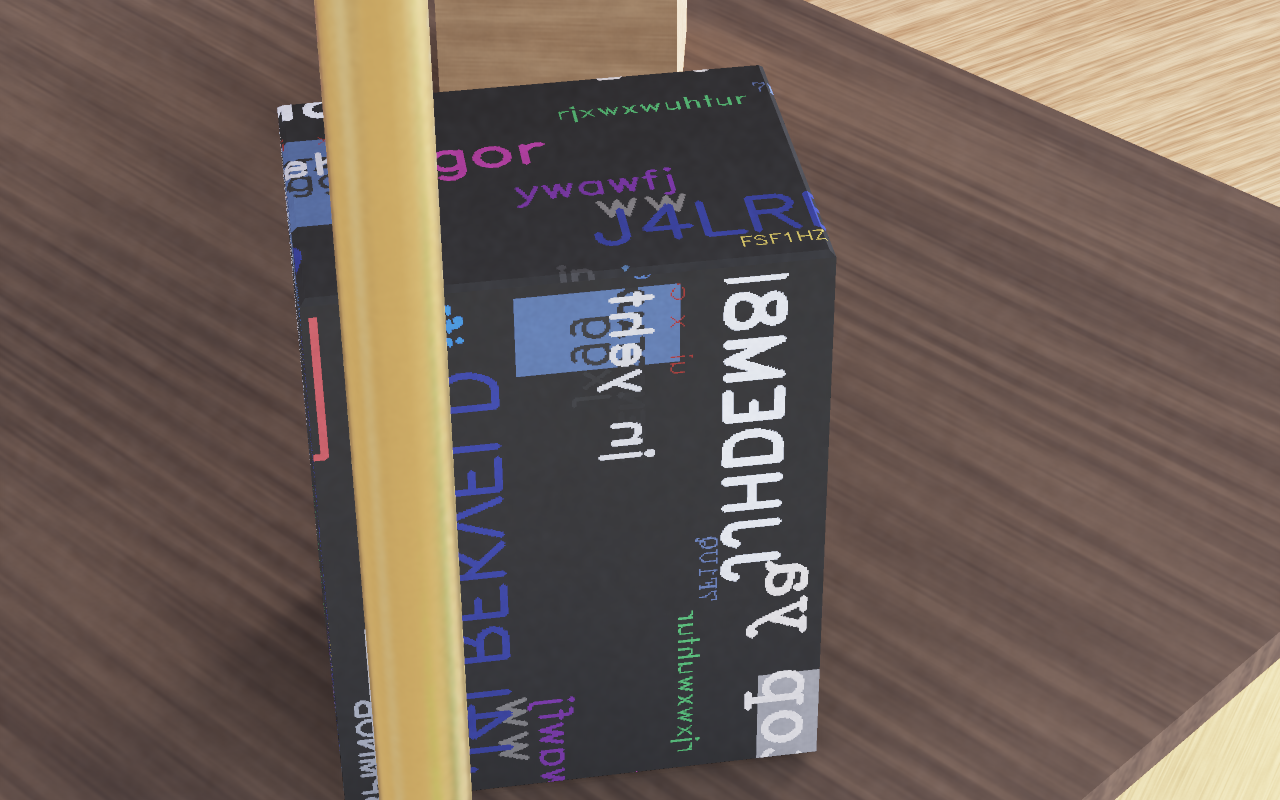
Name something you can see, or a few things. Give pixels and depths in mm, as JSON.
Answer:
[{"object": "box", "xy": [604, 423], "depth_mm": 385}]

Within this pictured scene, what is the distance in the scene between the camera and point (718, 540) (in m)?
0.400

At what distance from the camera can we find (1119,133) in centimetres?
257.8

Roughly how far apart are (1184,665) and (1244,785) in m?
0.561

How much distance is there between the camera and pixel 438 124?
402mm

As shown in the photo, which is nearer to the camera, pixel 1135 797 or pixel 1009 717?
pixel 1009 717

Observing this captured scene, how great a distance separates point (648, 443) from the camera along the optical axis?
389mm

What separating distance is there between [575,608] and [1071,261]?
16.6cm

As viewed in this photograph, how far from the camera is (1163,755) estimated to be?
436 millimetres

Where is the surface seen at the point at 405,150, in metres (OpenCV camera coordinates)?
(-0.020, -0.021, 0.246)

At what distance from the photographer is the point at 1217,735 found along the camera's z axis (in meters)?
1.003

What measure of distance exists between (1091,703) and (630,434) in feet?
0.310

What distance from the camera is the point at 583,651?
0.408 meters

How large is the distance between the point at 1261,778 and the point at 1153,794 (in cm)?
3.9

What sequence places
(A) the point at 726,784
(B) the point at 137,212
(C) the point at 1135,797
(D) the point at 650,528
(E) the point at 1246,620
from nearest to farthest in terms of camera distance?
(D) the point at 650,528
(A) the point at 726,784
(E) the point at 1246,620
(B) the point at 137,212
(C) the point at 1135,797

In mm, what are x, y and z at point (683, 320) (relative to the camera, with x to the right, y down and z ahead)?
(6, -10, 378)

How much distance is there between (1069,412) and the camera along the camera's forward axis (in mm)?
496
